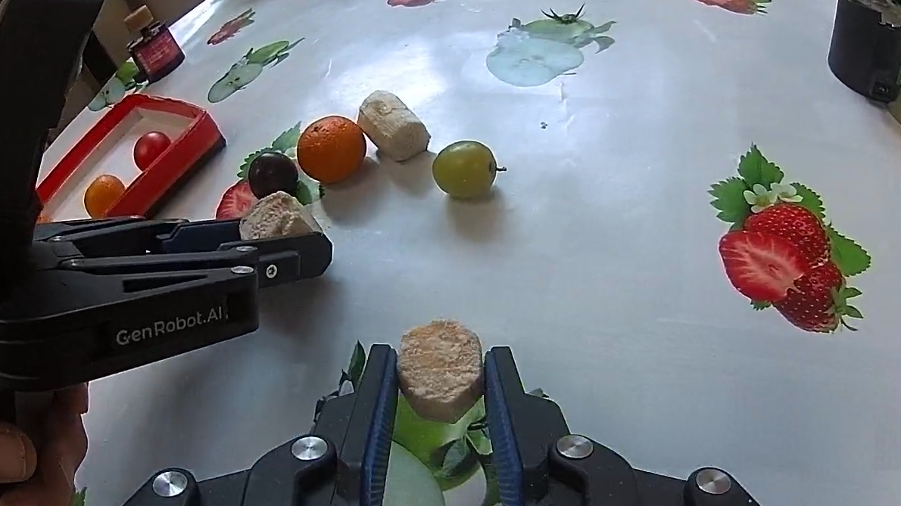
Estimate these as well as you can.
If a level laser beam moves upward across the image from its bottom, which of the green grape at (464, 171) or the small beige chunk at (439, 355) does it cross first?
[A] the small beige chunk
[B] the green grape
A
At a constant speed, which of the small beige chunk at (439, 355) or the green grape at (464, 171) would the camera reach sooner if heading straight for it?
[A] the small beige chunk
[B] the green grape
A
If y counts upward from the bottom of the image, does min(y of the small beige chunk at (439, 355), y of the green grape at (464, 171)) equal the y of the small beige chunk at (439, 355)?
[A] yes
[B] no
A
